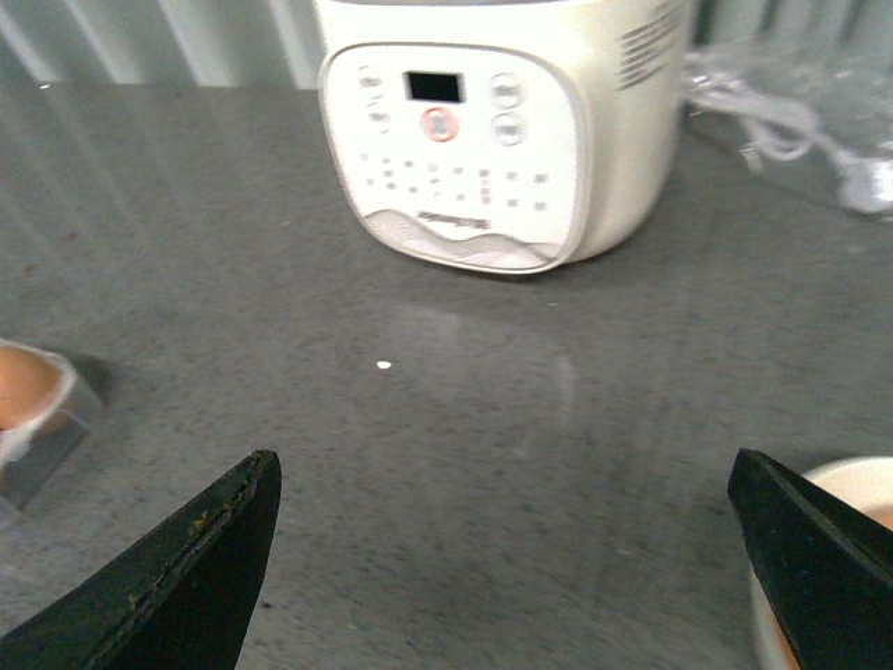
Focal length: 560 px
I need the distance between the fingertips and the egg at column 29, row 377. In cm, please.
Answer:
29.9 cm.
